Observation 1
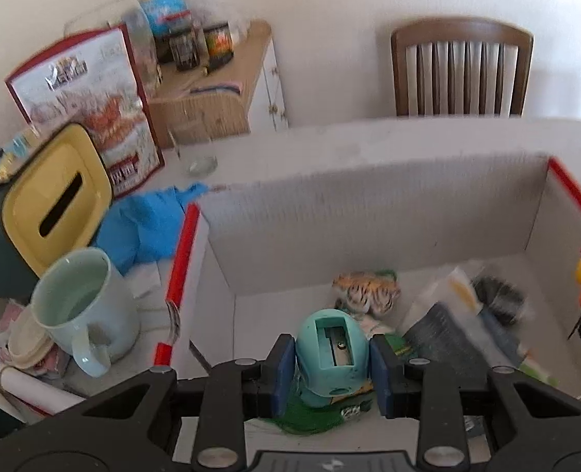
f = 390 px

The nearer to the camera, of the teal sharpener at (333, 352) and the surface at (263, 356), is the teal sharpener at (333, 352).
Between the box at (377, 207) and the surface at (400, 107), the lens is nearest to the box at (377, 207).
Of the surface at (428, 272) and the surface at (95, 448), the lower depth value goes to the surface at (95, 448).
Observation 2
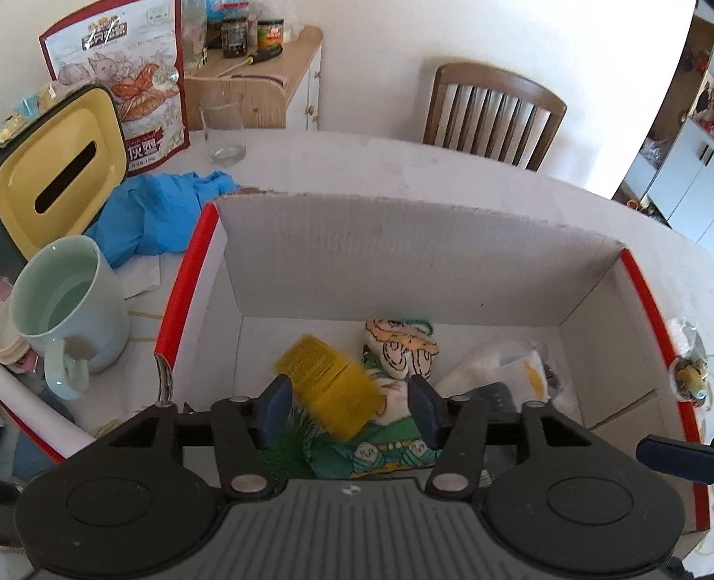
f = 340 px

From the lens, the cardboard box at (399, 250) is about 20.4 centimeters away.
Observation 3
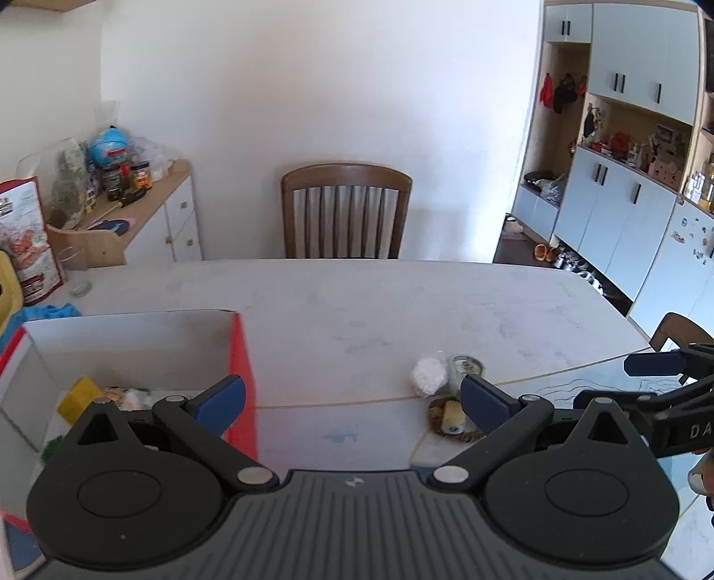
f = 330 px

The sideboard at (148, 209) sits 70.9 centimeters from the camera.
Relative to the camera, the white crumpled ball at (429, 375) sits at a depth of 35.6 centimeters.
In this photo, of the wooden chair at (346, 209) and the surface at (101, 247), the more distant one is the wooden chair at (346, 209).
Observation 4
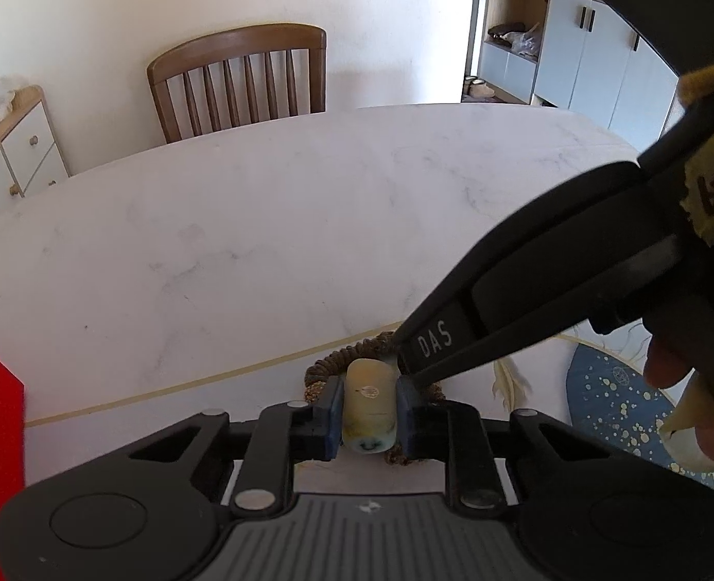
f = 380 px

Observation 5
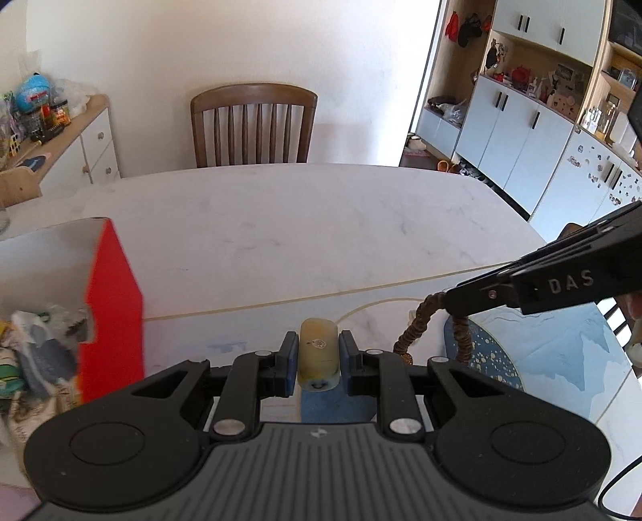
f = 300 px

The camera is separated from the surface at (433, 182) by 55.7 centimeters.
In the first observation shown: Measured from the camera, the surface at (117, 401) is 7.8 centimeters away.
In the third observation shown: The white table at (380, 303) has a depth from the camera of 49.9 centimeters.
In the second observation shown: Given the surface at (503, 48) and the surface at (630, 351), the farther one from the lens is the surface at (503, 48).
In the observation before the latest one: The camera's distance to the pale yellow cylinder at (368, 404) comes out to 13.7 centimeters.
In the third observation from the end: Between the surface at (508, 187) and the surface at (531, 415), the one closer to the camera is the surface at (531, 415).
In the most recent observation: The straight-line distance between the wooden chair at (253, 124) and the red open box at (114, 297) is 98.4 centimeters.
